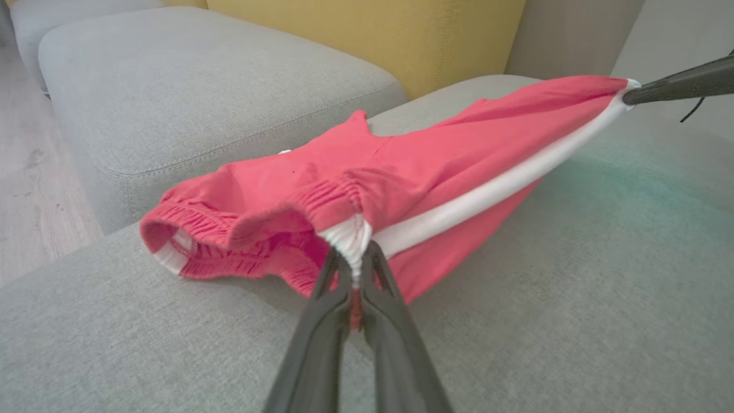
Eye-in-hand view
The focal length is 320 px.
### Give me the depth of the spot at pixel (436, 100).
About 46.5 cm

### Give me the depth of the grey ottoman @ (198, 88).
About 49.5 cm

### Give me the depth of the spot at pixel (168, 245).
About 20.0 cm

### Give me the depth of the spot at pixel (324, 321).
About 7.3 cm

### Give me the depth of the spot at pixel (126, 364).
About 15.5 cm

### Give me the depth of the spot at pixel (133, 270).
About 20.9 cm

